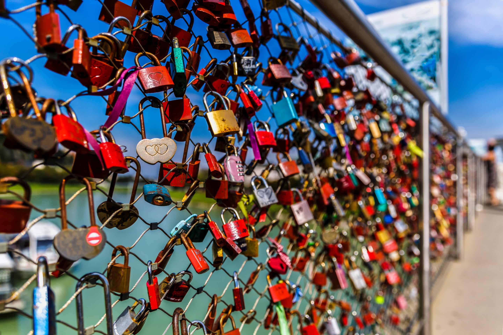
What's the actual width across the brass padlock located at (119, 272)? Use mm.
27 mm
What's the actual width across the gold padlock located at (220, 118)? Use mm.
37 mm
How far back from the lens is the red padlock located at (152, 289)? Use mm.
506 mm
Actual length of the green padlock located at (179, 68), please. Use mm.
74 mm
